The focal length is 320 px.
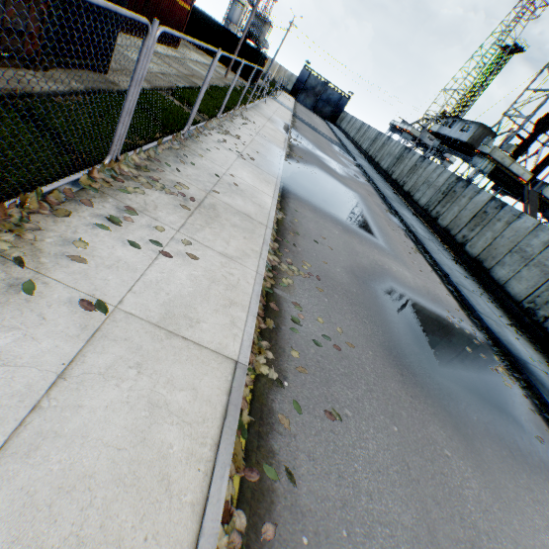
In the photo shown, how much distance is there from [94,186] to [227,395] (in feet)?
10.9

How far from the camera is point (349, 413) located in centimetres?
405

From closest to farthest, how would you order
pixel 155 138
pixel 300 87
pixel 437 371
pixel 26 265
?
pixel 26 265, pixel 437 371, pixel 155 138, pixel 300 87

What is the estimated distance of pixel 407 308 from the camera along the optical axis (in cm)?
783

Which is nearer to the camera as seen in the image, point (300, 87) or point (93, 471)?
point (93, 471)

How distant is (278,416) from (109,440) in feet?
5.56

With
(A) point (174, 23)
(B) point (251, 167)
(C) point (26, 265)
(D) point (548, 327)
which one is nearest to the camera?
(C) point (26, 265)

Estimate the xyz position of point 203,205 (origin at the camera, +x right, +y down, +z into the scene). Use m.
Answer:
(-1.30, -1.29, 5.77)

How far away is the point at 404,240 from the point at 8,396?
14.0 m

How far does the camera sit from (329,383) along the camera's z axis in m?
4.28

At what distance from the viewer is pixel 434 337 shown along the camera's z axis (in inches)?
289

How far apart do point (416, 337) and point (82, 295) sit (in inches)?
247

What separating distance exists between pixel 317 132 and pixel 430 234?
66.3ft

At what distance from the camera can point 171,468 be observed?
2.39 m

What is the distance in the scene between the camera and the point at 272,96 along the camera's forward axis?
34404 millimetres

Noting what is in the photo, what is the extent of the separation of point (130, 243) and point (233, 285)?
1.42 metres

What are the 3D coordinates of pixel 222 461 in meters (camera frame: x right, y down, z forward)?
(-0.41, 1.47, 2.61)

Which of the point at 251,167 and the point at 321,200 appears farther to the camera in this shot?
the point at 321,200

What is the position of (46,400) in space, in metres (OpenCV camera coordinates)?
(-1.59, 0.87, 2.30)

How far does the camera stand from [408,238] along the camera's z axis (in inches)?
575

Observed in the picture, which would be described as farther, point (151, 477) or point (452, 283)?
point (452, 283)

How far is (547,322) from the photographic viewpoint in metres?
11.1

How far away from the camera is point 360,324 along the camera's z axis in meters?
5.93
